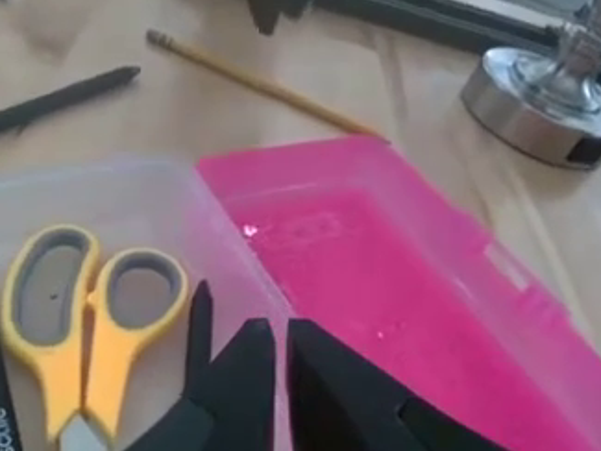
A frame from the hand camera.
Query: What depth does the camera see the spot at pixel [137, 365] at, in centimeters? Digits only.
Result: 23.1
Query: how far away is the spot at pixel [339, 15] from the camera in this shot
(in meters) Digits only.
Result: 0.581
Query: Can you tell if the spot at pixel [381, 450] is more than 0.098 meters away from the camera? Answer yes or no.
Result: No
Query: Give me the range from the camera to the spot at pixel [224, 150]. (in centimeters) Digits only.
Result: 36.2
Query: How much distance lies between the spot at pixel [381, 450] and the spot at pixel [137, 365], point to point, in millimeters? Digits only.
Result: 185
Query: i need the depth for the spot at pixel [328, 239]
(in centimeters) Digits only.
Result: 32.7
